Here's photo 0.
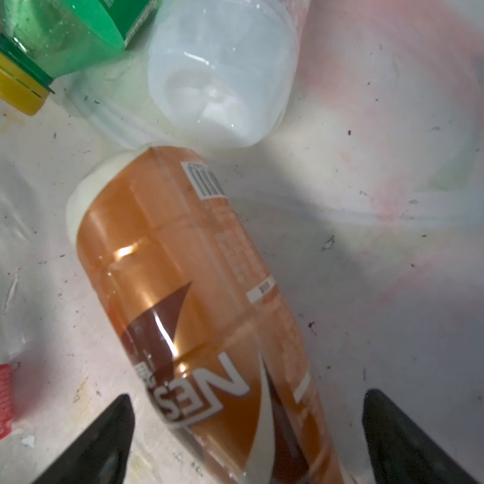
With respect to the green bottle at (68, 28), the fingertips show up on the right side of the frame.
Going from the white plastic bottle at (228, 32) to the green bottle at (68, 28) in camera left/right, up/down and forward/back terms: 3 inches left, 1 inch up and 2 inches forward.
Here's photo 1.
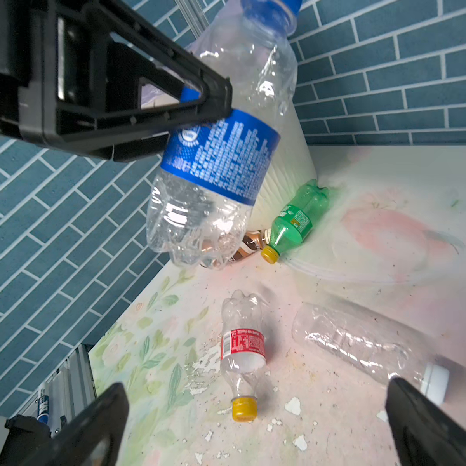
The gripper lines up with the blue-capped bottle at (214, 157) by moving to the left.
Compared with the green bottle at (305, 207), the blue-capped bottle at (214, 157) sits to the left in the photo.
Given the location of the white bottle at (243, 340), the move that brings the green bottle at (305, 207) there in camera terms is 4 inches left, 7 inches down and 4 inches back.
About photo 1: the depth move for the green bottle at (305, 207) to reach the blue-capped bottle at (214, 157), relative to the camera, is closer
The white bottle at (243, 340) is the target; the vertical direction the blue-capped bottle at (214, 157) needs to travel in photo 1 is down.
